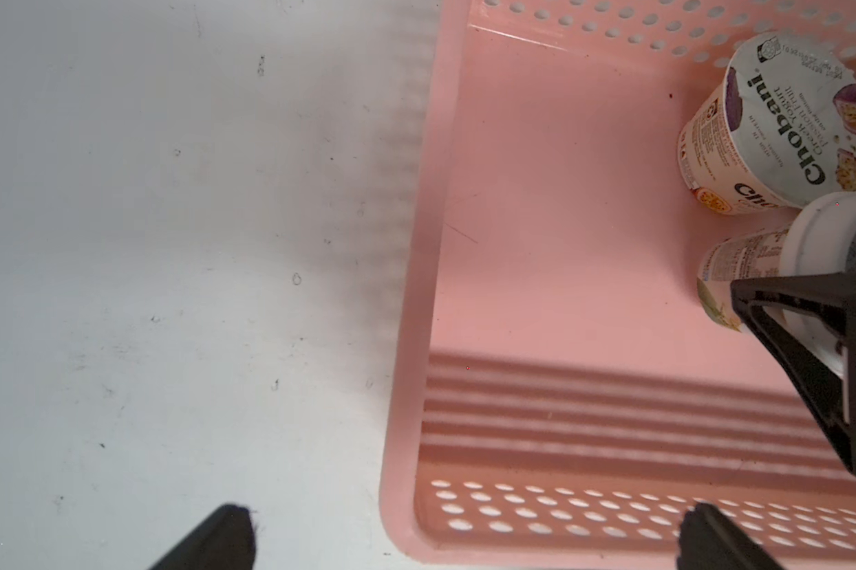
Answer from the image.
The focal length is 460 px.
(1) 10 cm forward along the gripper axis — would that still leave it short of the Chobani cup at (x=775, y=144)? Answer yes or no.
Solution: yes
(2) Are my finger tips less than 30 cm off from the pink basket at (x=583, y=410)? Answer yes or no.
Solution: yes
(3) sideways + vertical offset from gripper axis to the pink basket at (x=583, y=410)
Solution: right by 61 mm; down by 91 mm
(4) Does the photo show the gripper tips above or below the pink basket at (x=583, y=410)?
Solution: below
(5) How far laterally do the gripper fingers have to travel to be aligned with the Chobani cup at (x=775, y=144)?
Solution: right by 155 mm
